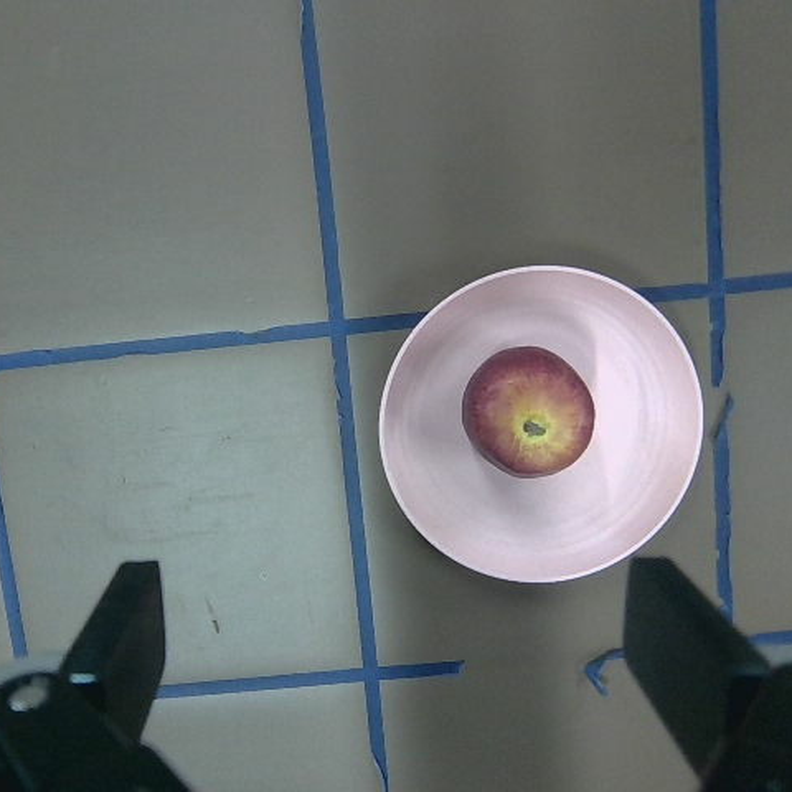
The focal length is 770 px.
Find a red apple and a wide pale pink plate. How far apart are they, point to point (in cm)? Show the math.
Red apple: pixel (527, 400), depth ≈ 42.8 cm
Wide pale pink plate: pixel (560, 527), depth ≈ 50.4 cm
Offset across the image ≈ 9.3 cm
Depth offset = 50.4 − 42.8 = 7.6 cm
Distance = √(offset across the image² + depth offset²) = √(9.3² + 7.6²) = 12.0 cm
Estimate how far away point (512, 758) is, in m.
0.54
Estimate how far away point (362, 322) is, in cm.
49.6
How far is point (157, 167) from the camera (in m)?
0.48
